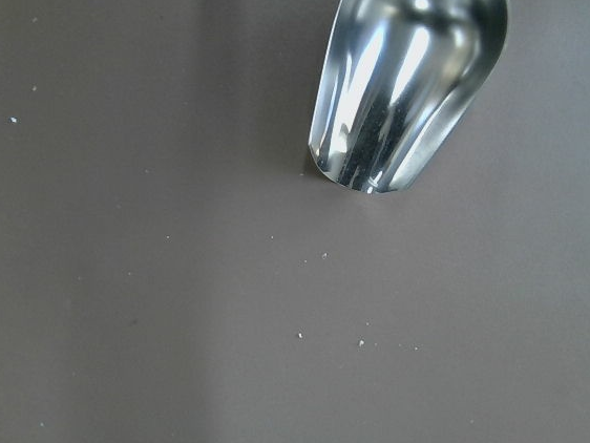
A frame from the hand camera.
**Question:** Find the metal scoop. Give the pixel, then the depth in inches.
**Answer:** (405, 79), 11.5 inches

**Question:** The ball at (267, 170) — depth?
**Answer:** No ball in this image.

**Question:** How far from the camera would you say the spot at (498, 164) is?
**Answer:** 12.7 inches.

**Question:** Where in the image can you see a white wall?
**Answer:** White wall not visible.

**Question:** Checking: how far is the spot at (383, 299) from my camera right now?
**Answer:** 12.6 inches.

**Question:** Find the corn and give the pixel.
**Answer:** Not visible.

